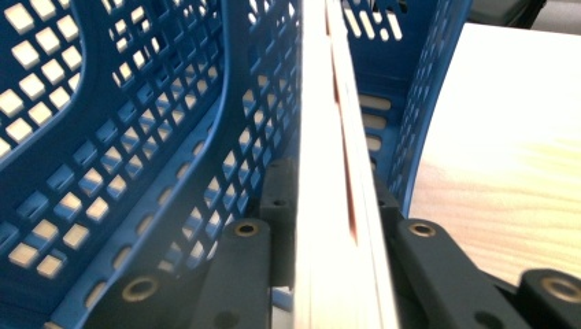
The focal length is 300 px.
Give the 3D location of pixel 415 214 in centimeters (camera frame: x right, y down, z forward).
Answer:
(8.5, 3.4, 20.1)

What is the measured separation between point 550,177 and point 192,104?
0.920ft

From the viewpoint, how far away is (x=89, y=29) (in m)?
0.15

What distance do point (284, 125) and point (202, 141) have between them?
0.08 m

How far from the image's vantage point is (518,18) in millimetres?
850

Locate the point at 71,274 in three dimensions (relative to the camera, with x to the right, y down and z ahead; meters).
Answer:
(-0.132, 0.067, 0.179)

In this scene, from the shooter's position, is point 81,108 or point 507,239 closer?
point 81,108

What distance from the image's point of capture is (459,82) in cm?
28.2

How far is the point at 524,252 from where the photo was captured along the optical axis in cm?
18.2

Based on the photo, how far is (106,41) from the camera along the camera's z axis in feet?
0.53

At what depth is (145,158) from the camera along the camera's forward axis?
0.701 ft

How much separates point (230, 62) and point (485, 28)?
1.125ft

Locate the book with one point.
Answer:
(336, 170)

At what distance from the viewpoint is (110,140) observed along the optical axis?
0.18m

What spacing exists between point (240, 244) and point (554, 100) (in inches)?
12.59

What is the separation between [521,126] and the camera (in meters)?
0.24

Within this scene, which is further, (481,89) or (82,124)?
(481,89)

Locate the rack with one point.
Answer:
(137, 137)

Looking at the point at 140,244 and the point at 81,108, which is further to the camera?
the point at 81,108
